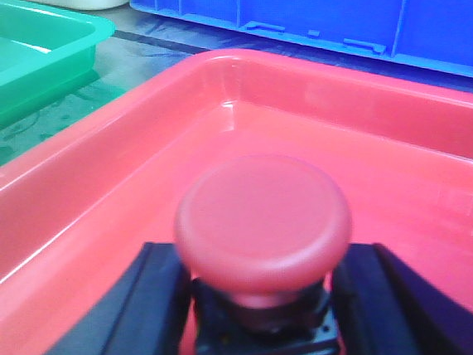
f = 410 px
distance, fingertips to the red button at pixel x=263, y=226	4cm
